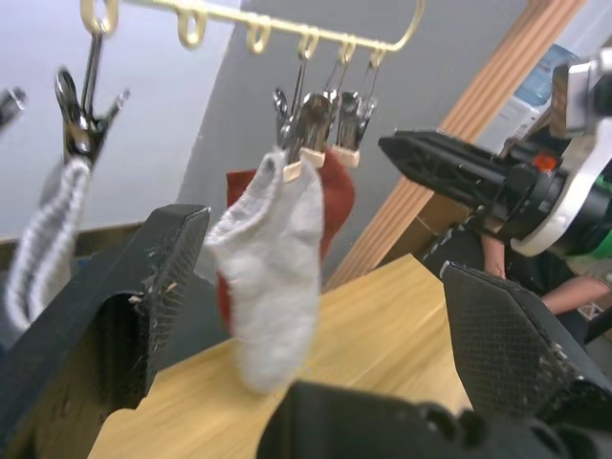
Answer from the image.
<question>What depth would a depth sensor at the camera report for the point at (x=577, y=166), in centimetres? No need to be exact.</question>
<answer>20 cm</answer>
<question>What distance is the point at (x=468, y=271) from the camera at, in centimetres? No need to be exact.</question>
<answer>10 cm</answer>
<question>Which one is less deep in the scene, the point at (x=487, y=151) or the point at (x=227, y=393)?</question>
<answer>The point at (x=487, y=151)</answer>
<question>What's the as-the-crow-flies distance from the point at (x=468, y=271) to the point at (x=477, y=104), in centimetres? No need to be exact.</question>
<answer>55 cm</answer>
